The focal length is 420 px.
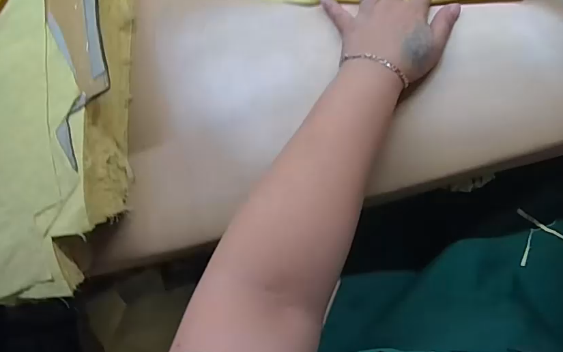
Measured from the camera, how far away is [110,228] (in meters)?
0.416

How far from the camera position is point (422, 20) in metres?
0.327

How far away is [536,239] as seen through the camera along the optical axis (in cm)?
39.1

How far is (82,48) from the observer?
1.238 ft

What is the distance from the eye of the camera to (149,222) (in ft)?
1.341

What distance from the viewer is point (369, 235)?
811mm

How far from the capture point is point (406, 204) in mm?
783

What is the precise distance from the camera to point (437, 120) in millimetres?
343

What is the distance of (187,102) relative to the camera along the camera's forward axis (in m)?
0.419
